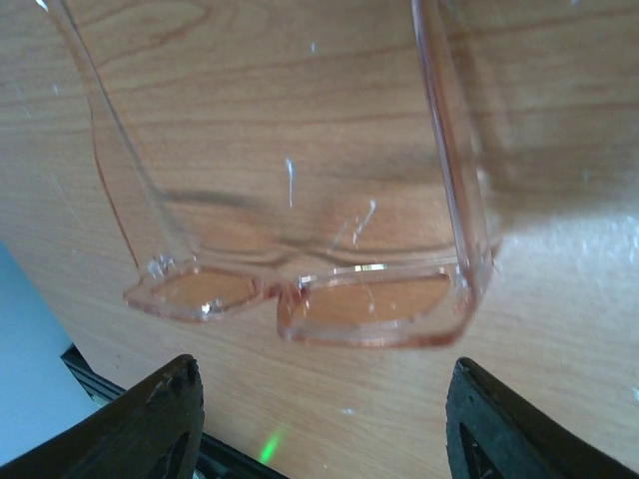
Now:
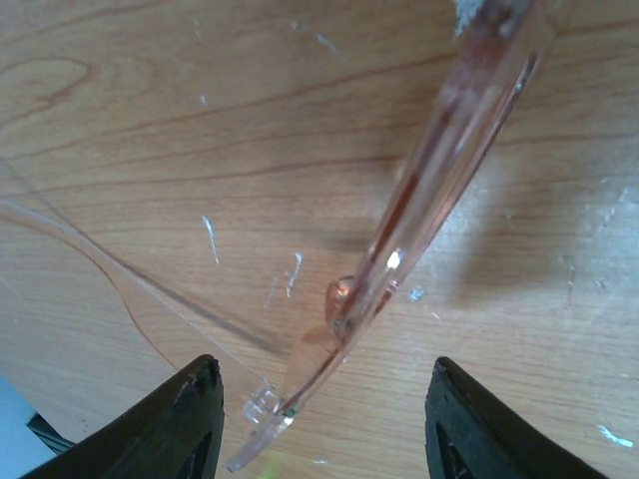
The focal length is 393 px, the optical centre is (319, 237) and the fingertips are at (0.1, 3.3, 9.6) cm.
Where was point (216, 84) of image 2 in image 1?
[327, 33]
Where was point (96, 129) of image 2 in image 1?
[200, 68]
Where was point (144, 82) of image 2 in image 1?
[258, 27]
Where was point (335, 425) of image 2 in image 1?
[372, 375]
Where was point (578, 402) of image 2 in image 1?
[617, 364]
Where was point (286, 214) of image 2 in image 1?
[369, 162]
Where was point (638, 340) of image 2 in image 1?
out of view
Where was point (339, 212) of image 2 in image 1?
[422, 164]
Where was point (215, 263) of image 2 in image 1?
[288, 206]
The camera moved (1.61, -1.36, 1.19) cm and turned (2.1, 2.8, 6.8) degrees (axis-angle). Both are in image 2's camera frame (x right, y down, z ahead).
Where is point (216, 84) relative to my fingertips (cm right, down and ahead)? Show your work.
Same point in image 1: (327, 33)
Lens distortion: small
Corrected for the turn = (327, 33) rotated by (-2.1, -2.8, -6.8) degrees = (285, 52)
Parallax in x = 285 - 216 = 69 px
Pixels from centre = 285 - 319 = -34 px
Depth = (focal length * move right - pixels from centre * move ahead) / parallax = (393 * 1.61 - (-34) * 1.19) / 69 = (632.73 - (-40.46)) / 69 = 673.19 / 69 = 9.8 cm
Right of the camera = (x - centre x) * depth / focal length = (216 - 319) * 9.8 / 393 = -2.6 cm
Down from the camera = (y - centre y) * depth / focal length = (84 - 237) * 9.8 / 393 = -3.8 cm
From the fingertips = (right, down, depth) - fingertips = (-2.6, -3.8, 9.8) - (0.1, 3.3, 9.6) = (-2.7, -7.1, 0.2) cm
If I closed now, would that point be between the fingertips? no
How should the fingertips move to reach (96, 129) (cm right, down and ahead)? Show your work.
Same point in image 1: (200, 68)
Lens distortion: small
Corrected for the turn = (200, 68) rotated by (-2.1, -2.8, -6.8) degrees = (162, 98)
Parallax in x = 162 - 96 = 66 px
Pixels from centre = 162 - 319 = -157 px
Depth = (focal length * move right - pixels from centre * move ahead) / parallax = (393 * 1.61 - (-157) * 1.19) / 66 = (632.73 - (-186.83)) / 66 = 819.56 / 66 = 12.4 cm
Right of the camera = (x - centre x) * depth / focal length = (96 - 319) * 12.4 / 393 = -7.0 cm
Down from the camera = (y - centre y) * depth / focal length = (129 - 237) * 12.4 / 393 = -3.4 cm
From the fingertips = (right, down, depth) - fingertips = (-7.0, -3.4, 12.4) - (0.1, 3.3, 9.6) = (-7.1, -6.7, 2.8) cm
If I closed now, would that point be between the fingertips? no
